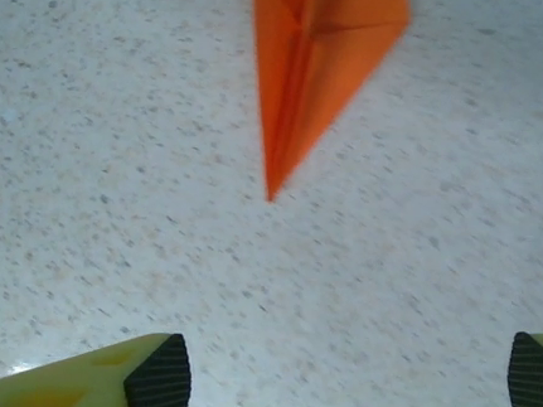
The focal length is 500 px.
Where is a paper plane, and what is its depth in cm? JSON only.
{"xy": [321, 19], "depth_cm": 28.1}
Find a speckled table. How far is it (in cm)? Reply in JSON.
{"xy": [542, 183], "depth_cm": 29.0}
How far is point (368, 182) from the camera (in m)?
0.286
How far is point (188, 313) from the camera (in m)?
0.277
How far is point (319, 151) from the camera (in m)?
0.286
